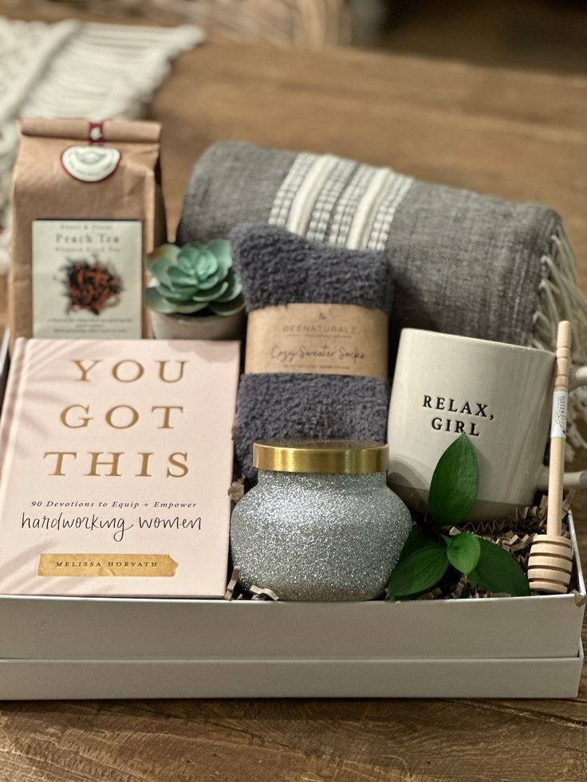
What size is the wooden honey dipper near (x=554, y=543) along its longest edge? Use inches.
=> The longest side of the wooden honey dipper near (x=554, y=543) is approximately 5.9 inches.
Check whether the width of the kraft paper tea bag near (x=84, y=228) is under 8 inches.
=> yes
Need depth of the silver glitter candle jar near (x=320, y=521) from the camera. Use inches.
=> The depth at the silver glitter candle jar near (x=320, y=521) is 29.8 inches.
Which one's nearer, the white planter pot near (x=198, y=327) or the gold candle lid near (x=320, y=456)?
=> The nearer to the camera, of the white planter pot near (x=198, y=327) and the gold candle lid near (x=320, y=456), is the gold candle lid.
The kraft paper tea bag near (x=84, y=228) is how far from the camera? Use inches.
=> The z-distance from the camera to the kraft paper tea bag near (x=84, y=228) is 37.6 inches.
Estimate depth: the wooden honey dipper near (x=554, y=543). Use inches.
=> From the lens, the wooden honey dipper near (x=554, y=543) is about 30.3 inches away.
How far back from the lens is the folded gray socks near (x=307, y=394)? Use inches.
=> From the look of it, the folded gray socks near (x=307, y=394) are 34.3 inches from the camera.
